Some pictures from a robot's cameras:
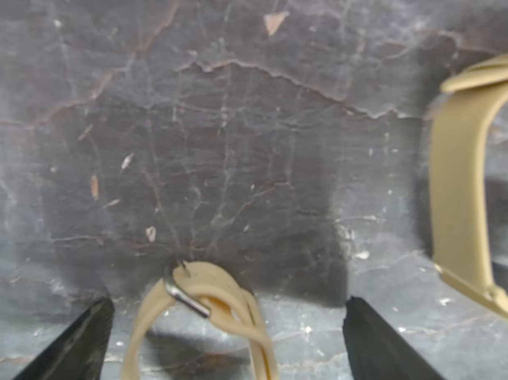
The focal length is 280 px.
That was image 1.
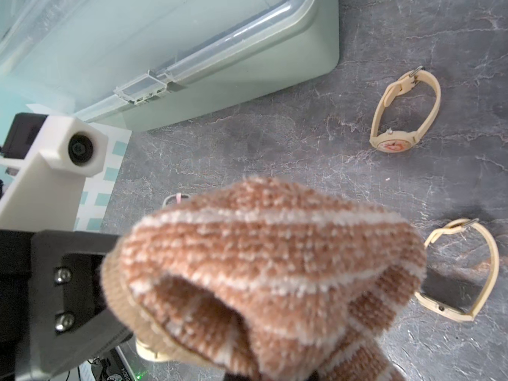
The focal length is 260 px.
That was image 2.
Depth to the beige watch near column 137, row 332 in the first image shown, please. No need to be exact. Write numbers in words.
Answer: Eighty-four millimetres
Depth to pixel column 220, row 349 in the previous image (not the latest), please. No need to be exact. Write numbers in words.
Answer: One hundred eleven millimetres
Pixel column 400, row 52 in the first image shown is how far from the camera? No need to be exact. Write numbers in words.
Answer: Seventy-seven millimetres
